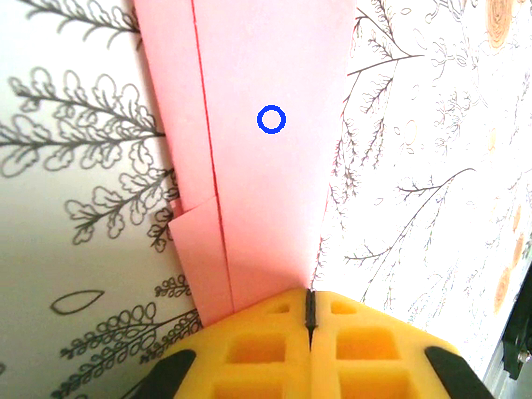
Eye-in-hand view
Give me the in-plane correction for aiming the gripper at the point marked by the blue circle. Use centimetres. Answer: Left by 0.8 cm, up by 4.8 cm.
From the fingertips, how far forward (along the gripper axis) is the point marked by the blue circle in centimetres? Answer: 0.7 cm.
